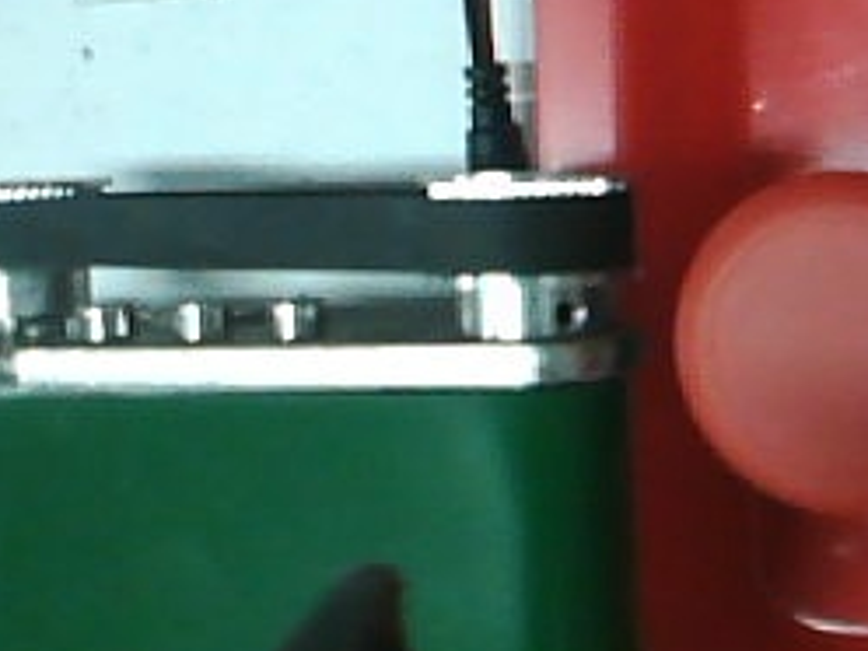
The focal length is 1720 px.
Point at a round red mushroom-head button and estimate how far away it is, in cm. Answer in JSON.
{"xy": [852, 323], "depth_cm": 18.3}
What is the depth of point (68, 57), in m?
0.301
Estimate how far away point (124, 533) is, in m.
0.220
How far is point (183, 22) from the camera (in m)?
0.294
